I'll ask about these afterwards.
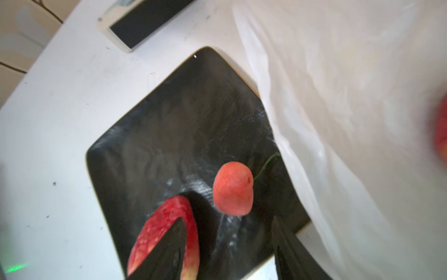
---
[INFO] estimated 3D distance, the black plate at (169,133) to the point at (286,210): 141 millimeters
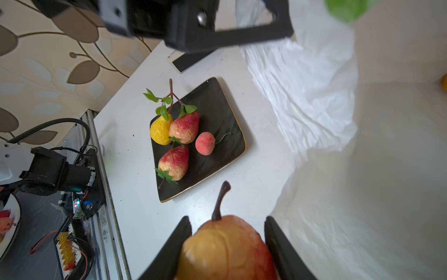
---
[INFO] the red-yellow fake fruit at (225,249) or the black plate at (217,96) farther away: the black plate
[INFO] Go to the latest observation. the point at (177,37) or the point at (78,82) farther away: the point at (78,82)
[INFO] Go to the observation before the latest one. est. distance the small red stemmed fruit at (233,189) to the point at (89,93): 284 millimeters
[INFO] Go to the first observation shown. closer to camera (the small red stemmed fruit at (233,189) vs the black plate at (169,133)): the small red stemmed fruit
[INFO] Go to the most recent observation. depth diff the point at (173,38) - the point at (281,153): -158 millimeters
